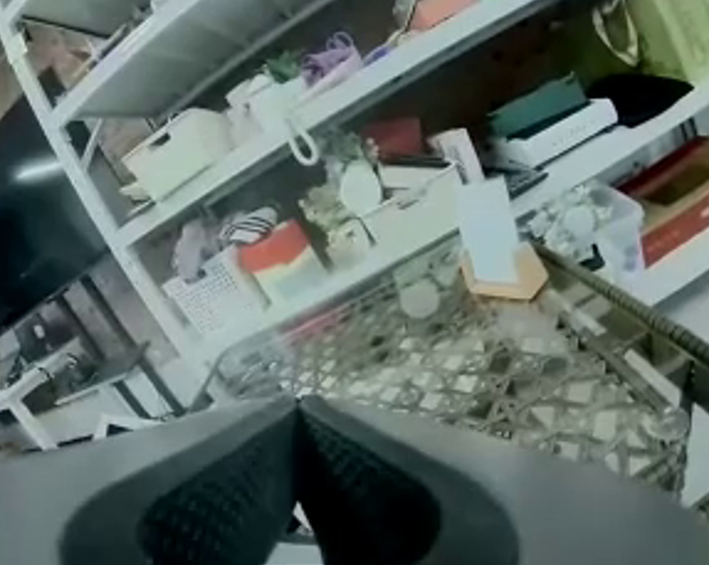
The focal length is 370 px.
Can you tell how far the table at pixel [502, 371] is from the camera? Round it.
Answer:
37 cm
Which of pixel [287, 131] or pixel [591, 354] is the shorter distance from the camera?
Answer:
pixel [591, 354]
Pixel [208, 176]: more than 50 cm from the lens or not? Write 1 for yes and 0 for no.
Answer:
1
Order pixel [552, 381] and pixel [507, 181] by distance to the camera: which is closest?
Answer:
pixel [552, 381]
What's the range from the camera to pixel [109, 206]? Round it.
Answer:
101 cm
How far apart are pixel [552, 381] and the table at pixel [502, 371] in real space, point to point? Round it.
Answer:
5 cm
